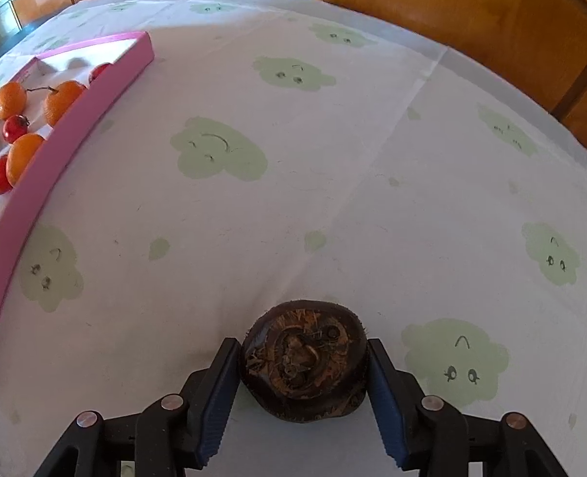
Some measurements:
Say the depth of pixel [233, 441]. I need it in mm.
102 mm, roughly.
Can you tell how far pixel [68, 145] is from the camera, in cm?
It's about 15.4 cm away.
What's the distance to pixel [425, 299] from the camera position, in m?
That's 0.136 m.
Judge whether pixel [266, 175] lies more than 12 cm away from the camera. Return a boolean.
True
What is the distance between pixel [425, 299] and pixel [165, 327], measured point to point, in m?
About 0.126 m, straight-line.
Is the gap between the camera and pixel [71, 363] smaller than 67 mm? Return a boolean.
False
